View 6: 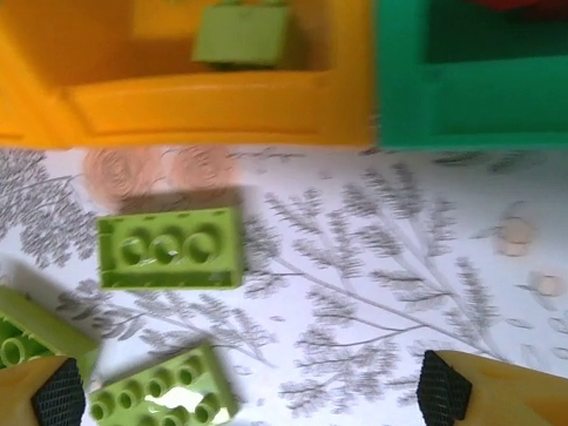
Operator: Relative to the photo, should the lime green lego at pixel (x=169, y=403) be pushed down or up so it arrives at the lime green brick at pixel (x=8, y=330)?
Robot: up
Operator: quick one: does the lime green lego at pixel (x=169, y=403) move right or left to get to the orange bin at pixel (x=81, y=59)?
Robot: left
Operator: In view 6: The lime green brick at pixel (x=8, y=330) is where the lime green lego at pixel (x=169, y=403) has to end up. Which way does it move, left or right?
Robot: left
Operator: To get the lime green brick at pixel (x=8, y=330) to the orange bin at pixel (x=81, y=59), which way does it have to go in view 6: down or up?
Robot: up
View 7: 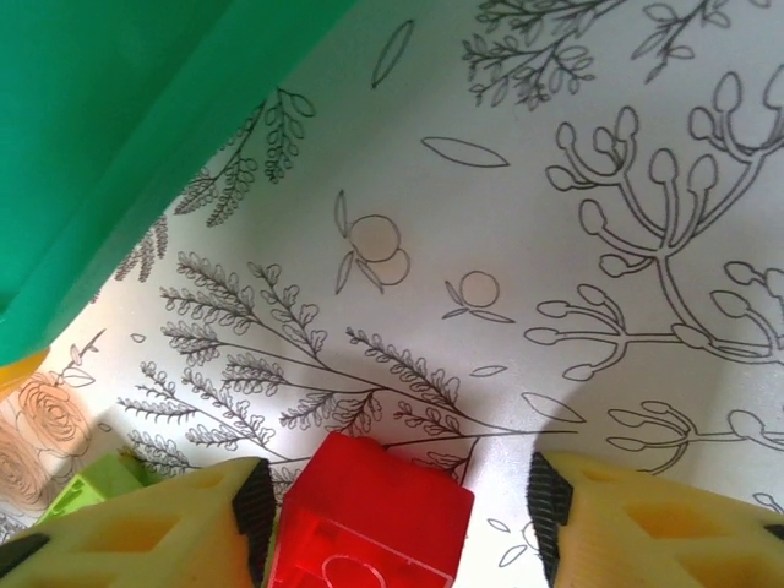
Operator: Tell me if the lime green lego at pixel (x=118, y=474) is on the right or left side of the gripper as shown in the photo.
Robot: left
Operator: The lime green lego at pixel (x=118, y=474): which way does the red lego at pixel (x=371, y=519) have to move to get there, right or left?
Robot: left
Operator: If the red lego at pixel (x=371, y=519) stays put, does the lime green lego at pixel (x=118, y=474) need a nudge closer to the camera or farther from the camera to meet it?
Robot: closer
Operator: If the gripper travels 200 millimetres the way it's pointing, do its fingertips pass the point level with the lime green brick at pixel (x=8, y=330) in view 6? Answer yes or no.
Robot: yes
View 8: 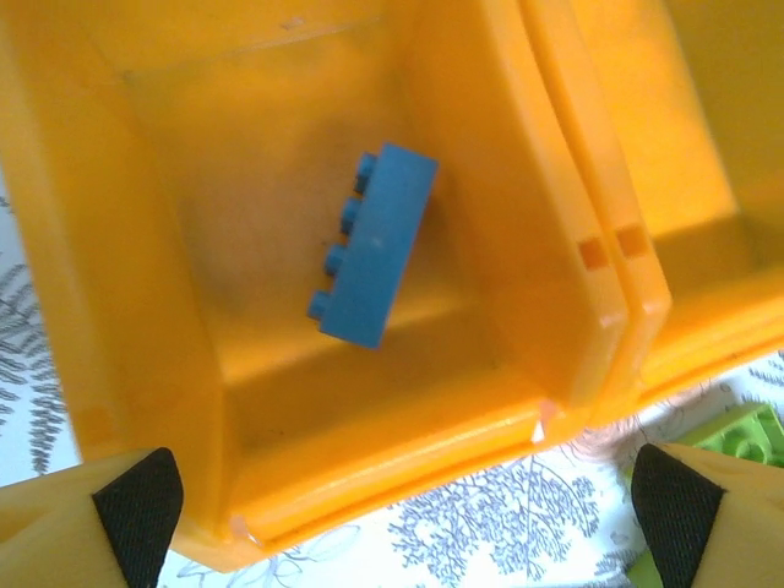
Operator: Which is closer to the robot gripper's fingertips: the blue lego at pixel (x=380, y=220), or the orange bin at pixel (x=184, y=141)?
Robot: the blue lego
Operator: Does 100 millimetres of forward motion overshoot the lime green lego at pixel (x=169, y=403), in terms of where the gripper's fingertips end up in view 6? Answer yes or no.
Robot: yes
